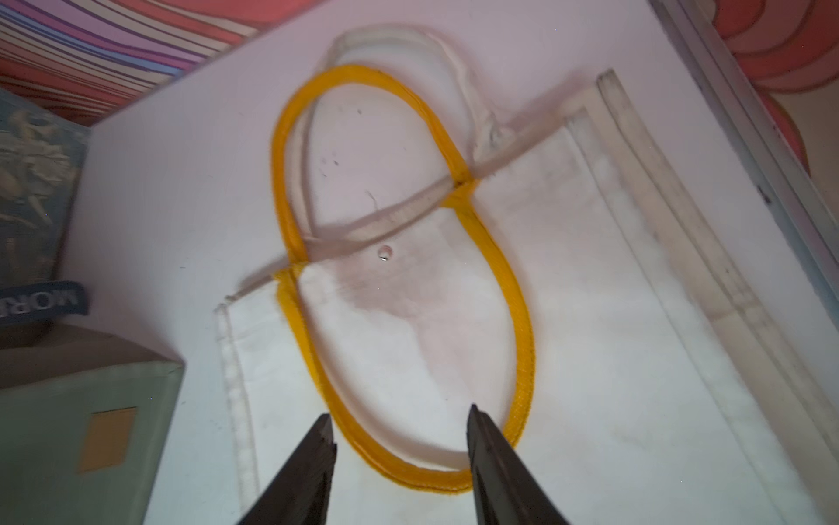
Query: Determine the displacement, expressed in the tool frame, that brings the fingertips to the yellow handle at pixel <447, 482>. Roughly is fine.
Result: Right by 1 in, then down by 5 in, then forward by 2 in.
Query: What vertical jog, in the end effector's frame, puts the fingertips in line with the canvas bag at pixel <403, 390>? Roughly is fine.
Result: Down by 3 in.
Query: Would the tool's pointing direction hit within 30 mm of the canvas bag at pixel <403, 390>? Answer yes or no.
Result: No.
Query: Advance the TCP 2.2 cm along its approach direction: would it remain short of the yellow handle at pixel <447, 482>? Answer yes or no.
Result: Yes.
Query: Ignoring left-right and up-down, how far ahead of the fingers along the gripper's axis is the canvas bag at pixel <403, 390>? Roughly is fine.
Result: 3 in.
